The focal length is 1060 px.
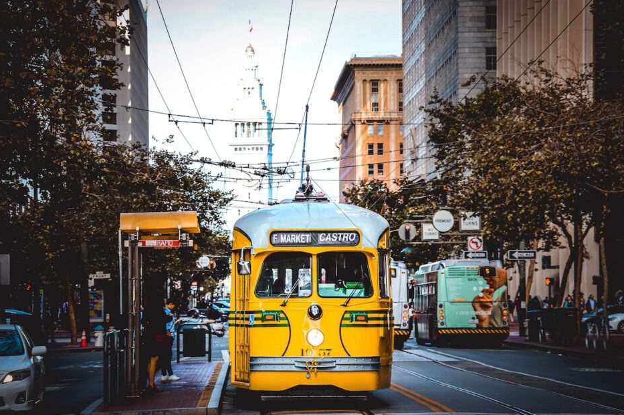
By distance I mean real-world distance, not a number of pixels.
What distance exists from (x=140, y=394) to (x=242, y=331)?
268cm

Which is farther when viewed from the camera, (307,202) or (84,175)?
(84,175)

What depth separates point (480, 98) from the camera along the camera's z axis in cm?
4973

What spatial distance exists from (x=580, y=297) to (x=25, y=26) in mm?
28468

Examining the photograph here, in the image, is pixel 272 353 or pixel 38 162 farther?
pixel 38 162

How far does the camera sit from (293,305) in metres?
16.2

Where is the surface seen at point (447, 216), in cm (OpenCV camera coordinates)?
(558, 38, 4334)

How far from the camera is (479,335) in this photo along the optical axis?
37.7 meters

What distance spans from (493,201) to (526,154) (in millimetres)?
2756

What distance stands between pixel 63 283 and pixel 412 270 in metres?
33.2

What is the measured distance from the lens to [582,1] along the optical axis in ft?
181

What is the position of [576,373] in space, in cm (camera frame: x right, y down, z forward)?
(614, 387, 2456)

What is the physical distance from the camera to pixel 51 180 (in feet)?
68.8

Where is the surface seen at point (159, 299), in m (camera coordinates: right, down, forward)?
(-2.73, 1.64, 18.91)

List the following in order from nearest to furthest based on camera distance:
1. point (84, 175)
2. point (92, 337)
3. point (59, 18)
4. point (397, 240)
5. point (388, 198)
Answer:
1. point (59, 18)
2. point (84, 175)
3. point (92, 337)
4. point (388, 198)
5. point (397, 240)

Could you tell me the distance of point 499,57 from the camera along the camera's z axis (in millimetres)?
72017

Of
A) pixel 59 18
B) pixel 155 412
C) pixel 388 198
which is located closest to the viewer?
pixel 155 412

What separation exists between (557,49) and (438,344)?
26.1m

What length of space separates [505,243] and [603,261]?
21289 mm

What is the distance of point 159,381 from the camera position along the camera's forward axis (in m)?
21.5

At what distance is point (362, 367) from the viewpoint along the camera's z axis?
52.5 ft

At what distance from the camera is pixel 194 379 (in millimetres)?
22141

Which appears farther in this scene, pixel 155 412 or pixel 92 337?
pixel 92 337
